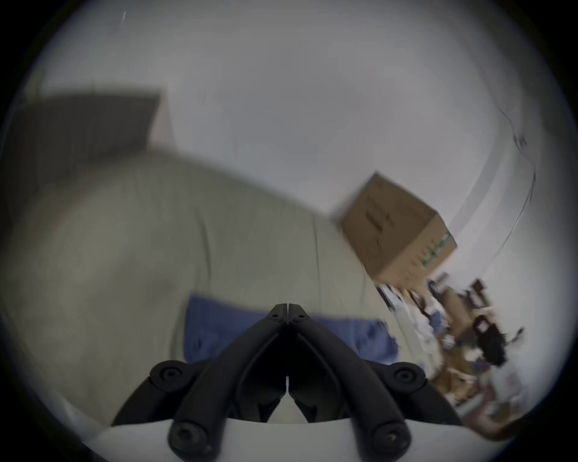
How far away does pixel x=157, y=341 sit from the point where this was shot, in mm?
193mm

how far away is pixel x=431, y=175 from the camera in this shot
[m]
1.126m

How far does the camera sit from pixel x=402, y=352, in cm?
48.9cm

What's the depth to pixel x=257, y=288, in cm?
41.1cm

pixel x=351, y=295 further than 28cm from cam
Yes

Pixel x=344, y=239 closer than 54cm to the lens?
No

